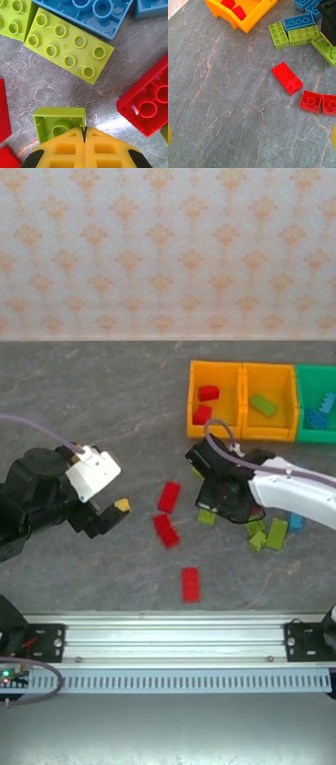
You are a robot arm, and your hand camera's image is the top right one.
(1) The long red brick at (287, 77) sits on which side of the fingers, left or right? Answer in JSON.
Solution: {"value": "right"}
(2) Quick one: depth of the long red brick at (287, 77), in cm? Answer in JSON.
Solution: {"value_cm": 31.9}
